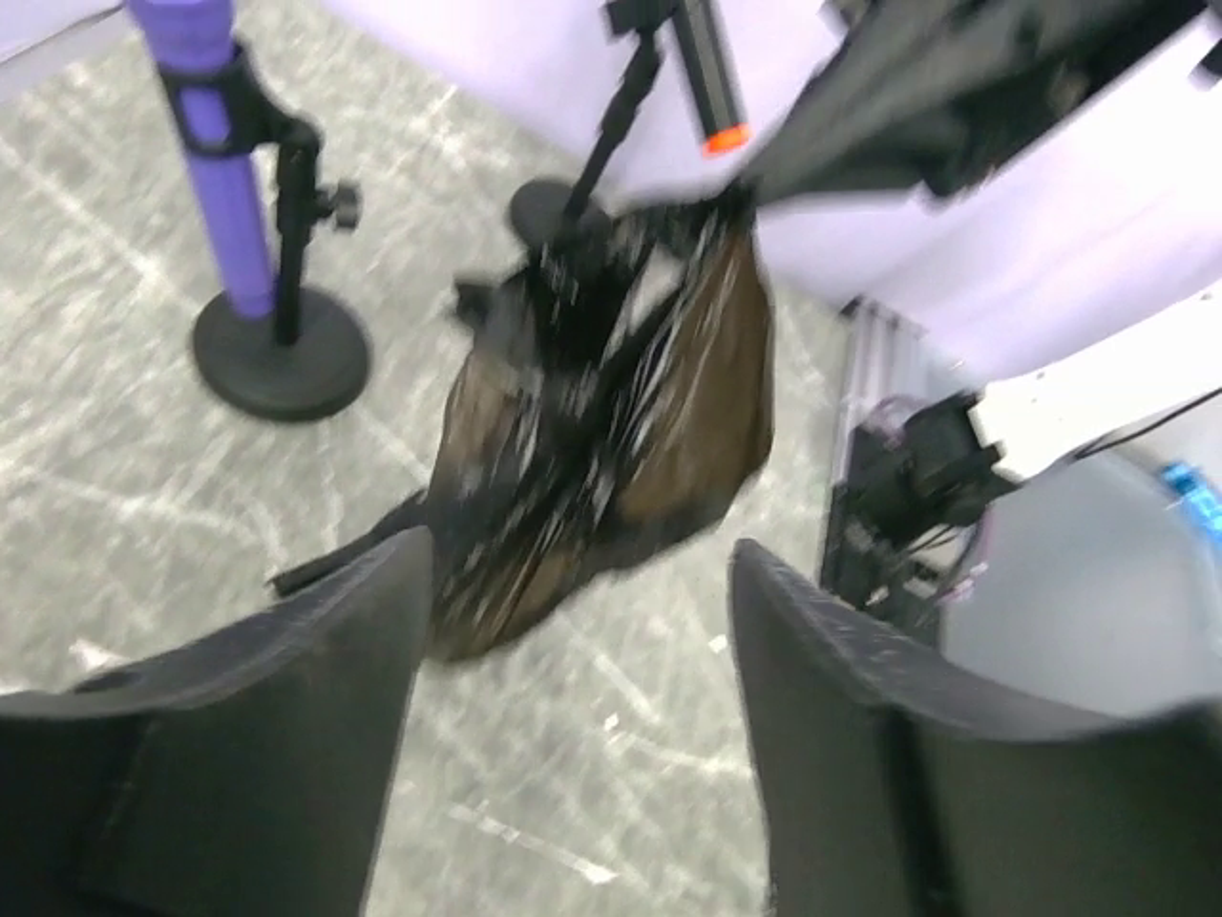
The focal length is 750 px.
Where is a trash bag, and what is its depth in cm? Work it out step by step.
Location: (604, 434)
Edge pixels: (458, 303), (614, 571)
Size in pixels = √((614 - 458)² + (571 - 303)²) = 310 px
True size ≈ 8.8 cm
Distance from the camera = focal length × true size / size in pixels = 750 × 8.8 / 310 = 21.3 cm
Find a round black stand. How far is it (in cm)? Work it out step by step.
Location: (298, 383)
Edge pixels: (196, 360), (370, 352)
Size in pixels = √((370 - 196)² + (360 - 352)²) = 174 px
True size ≈ 11.1 cm
Distance from the camera = focal length × true size / size in pixels = 750 × 11.1 / 174 = 47.8 cm
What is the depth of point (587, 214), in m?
0.71
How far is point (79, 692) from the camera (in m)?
0.07
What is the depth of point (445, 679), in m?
0.46
